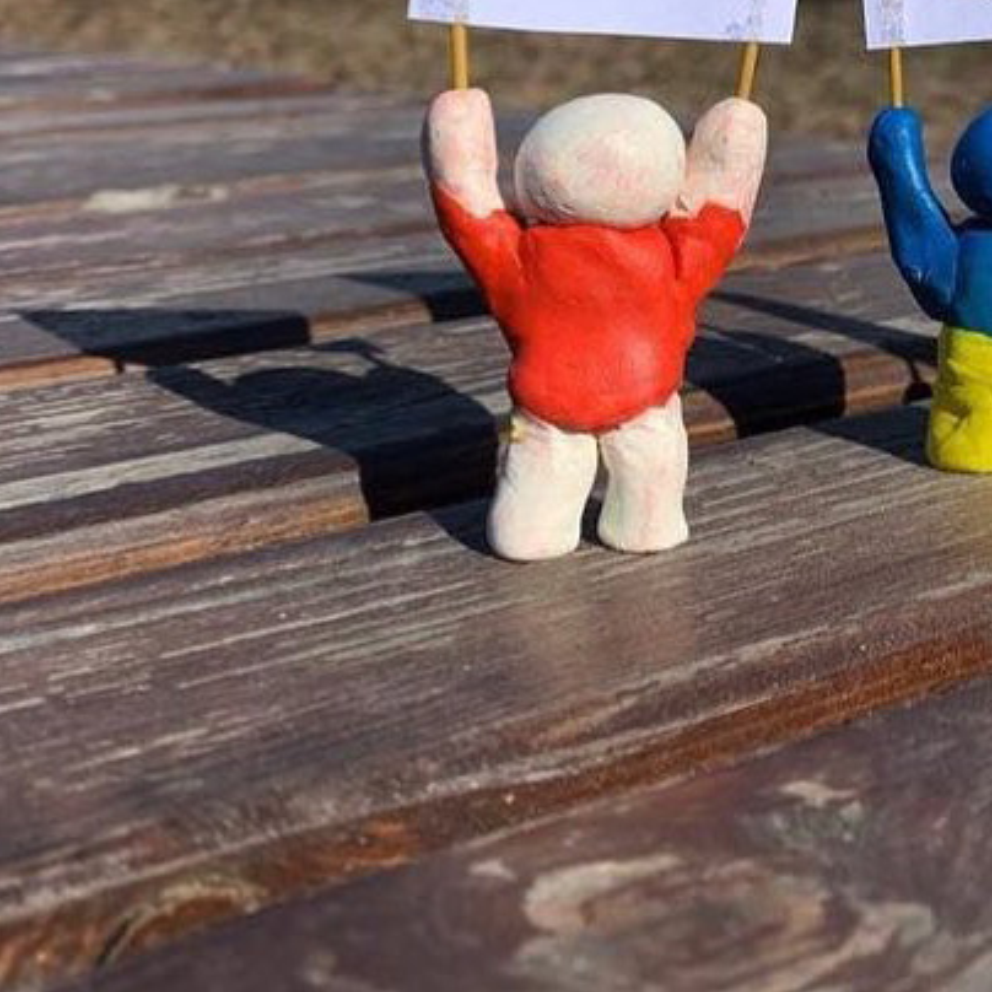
Next: overall length of the white and red clay figurine located at x=592, y=295. Answer in inches. Reply in plain English.
Answer:
2.4 inches.
I want to know how far the white and red clay figurine located at x=592, y=295 is from the camera. Answer in inches. Reply in plain English.
Answer:
15.8 inches.
